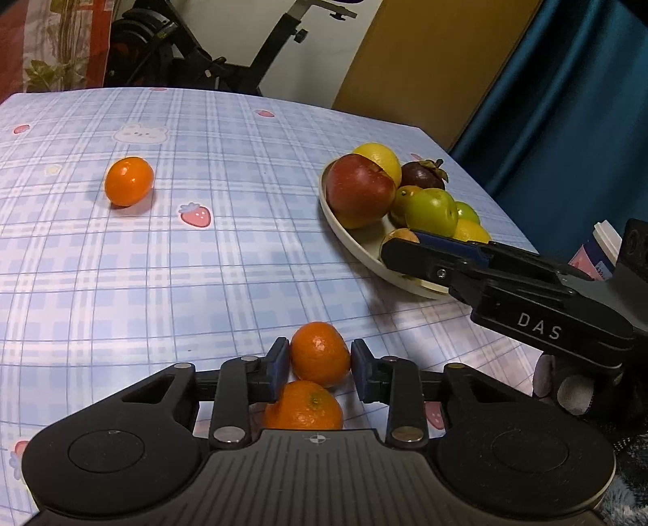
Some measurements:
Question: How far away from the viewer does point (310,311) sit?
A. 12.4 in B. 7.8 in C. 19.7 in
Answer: B

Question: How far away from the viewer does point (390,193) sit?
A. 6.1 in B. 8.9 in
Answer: B

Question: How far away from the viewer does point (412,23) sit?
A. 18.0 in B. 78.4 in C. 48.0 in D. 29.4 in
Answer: A

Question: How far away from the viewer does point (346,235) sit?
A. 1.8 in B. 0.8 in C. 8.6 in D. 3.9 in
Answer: C

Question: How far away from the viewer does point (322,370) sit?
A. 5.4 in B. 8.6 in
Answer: A

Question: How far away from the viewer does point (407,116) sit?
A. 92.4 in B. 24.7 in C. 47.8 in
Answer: B

